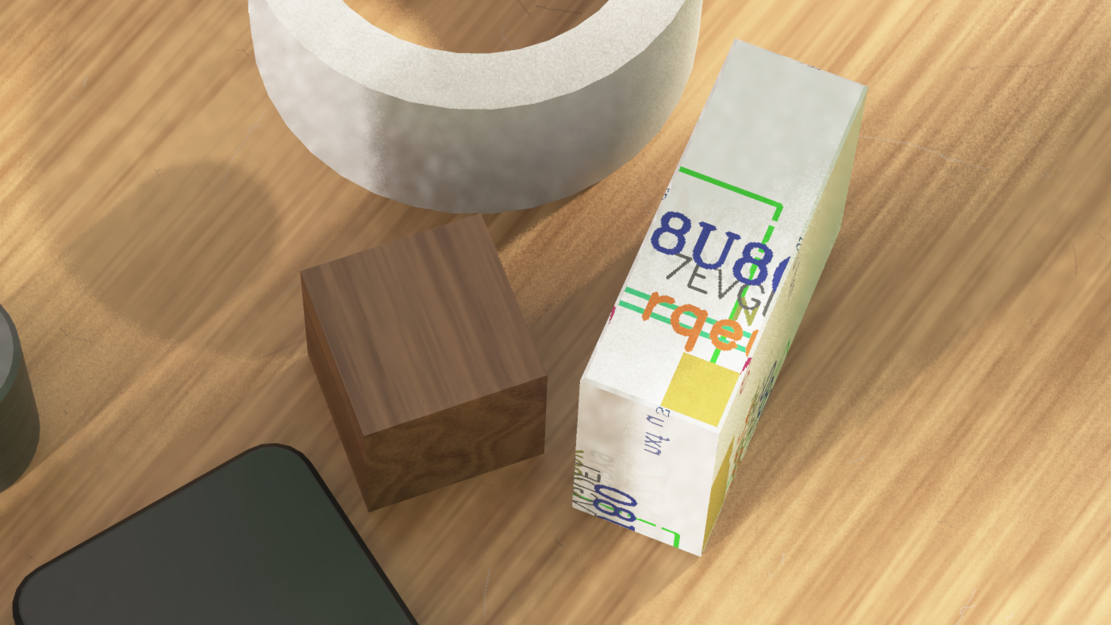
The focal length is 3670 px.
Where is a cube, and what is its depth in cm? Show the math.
Location: (424, 362)
Edge pixels: (387, 243), (466, 479)
Size in the image = √((466 − 387)² + (479 − 243)²) = 249 px
Actual size ≈ 5.6 cm
Depth = focal length × actual size / size in the image = 3670 × 5.6 / 249 = 82.5 cm
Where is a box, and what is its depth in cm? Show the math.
Location: (715, 297)
Edge pixels: (617, 523), (811, 66)
Size in the image = √((811 − 617)² + (523 − 66)²) = 496 px
Actual size ≈ 10.7 cm
Depth = focal length × actual size / size in the image = 3670 × 10.7 / 496 = 79.2 cm
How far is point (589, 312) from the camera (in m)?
0.812
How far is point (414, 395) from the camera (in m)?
0.758
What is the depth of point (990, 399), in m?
0.805
